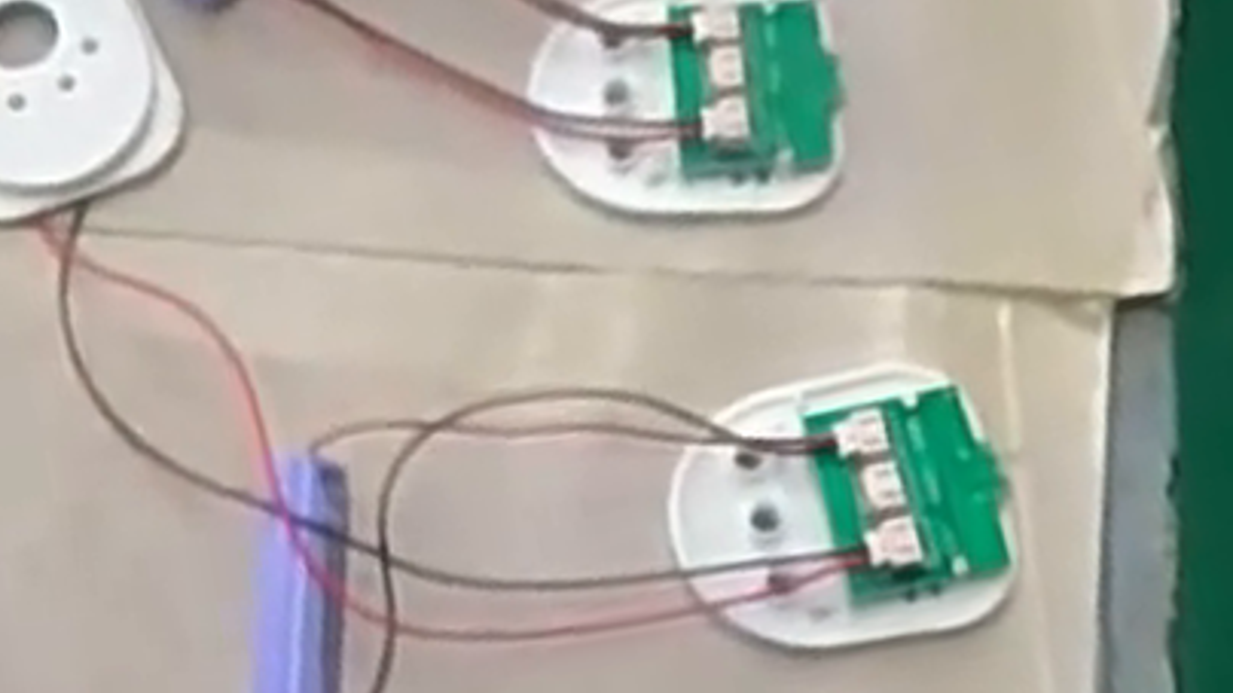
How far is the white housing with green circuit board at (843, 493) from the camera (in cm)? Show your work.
Edge pixels: (666, 514), (1011, 514)
Real span: about 6.0 cm
Apparent span = 1011 - 666 = 345 px
Focal length: about 2270 px
Depth = focal length * real span / apparent span = 2270 * 6.0 / 345 = 39.5 cm
